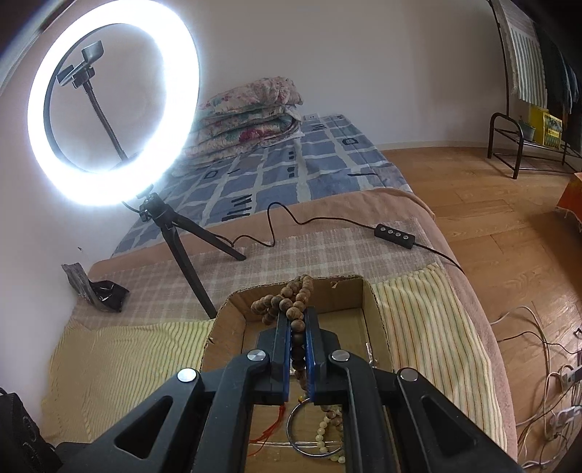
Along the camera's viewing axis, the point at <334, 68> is 102.2 cm out.
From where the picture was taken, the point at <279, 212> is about 47.7 cm away.
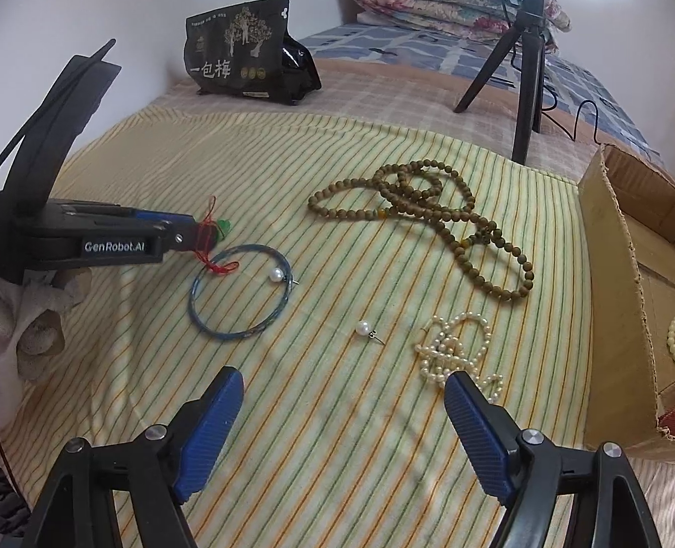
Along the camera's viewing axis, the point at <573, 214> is 21.9 cm out.
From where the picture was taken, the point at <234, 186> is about 25.2 cm away.
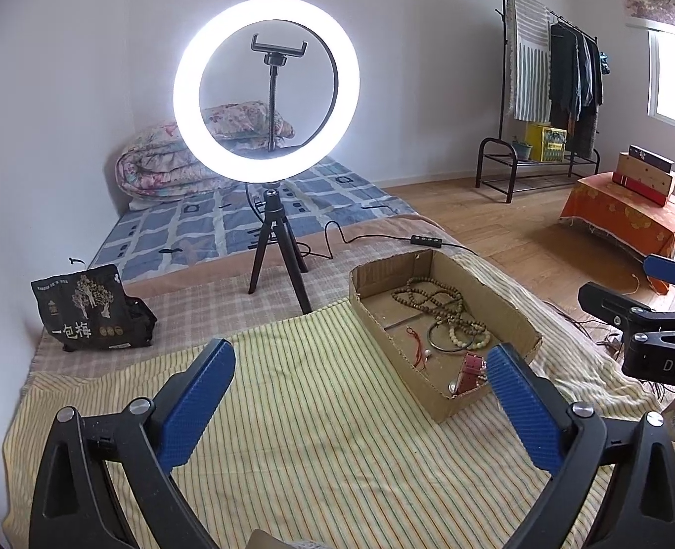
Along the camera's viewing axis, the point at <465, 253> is 59.0 cm out.
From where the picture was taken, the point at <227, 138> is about 102.8 cm away.
